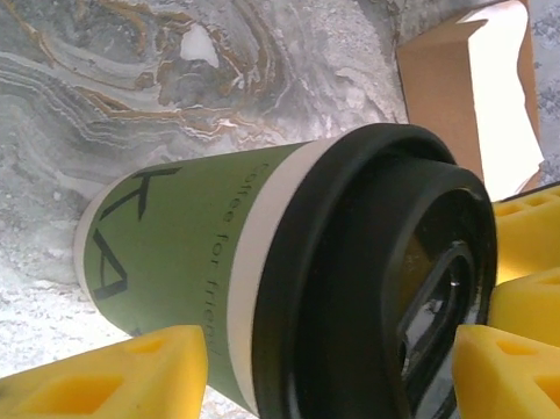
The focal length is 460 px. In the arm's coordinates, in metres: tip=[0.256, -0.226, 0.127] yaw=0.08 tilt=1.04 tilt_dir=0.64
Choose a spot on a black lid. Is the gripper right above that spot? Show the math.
Black lid: at (380, 262)
Going straight down, the gripper lands at: (125, 300)
Error right in the image ≈ -0.005 m (measured in the arm's xy plane; from this camera angle, the point appears right of the landing spot)
Error up in the image ≈ 0.020 m
Image right, in the arm's axes = (cos(yaw), sin(yaw)) = (cos(0.08), sin(0.08)) = (0.997, 0.080)
Image up, in the arm's axes = (-sin(yaw), cos(yaw)) = (-0.080, 0.997)
Move = error right · image right + error up · image up = -0.005 · (0.997, 0.080) + 0.020 · (-0.080, 0.997) = (-0.007, 0.020) m
Goal = tip + move = (0.256, -0.226) + (-0.007, 0.020) = (0.249, -0.206) m
Length of the move = √((-0.007)² + 0.020²) = 0.021 m
Lined up (within 0.02 m)? 0.021 ≥ 0.02, so no
